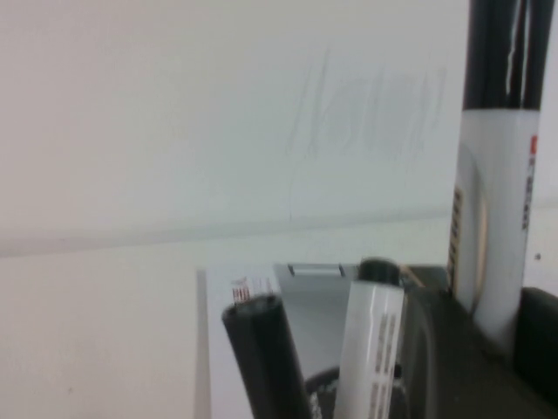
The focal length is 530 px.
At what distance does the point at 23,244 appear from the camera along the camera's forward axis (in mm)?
437

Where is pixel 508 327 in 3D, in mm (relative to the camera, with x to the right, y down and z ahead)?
(46, 22, 103)

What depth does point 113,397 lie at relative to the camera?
301mm

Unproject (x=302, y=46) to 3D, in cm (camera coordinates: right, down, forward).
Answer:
(2.2, -13.1, 40.9)

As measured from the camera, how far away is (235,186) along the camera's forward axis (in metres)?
0.457

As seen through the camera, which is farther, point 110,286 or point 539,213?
point 539,213

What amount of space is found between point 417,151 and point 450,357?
0.429 metres

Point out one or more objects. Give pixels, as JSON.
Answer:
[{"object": "pen", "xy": [497, 193]}, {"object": "black stick", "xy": [262, 350]}]

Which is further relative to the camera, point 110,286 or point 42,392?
point 110,286

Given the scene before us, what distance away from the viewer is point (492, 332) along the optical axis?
101 millimetres

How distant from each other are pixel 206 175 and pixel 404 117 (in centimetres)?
18.1

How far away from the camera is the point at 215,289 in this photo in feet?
1.327

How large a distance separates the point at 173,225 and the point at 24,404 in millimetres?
200

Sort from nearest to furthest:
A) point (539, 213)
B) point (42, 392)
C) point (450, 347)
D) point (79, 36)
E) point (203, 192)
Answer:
point (450, 347), point (42, 392), point (79, 36), point (203, 192), point (539, 213)

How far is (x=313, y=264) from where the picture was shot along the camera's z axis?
0.444m

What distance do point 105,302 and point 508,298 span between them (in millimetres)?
330

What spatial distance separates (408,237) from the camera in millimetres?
497

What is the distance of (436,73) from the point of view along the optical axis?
1.481ft
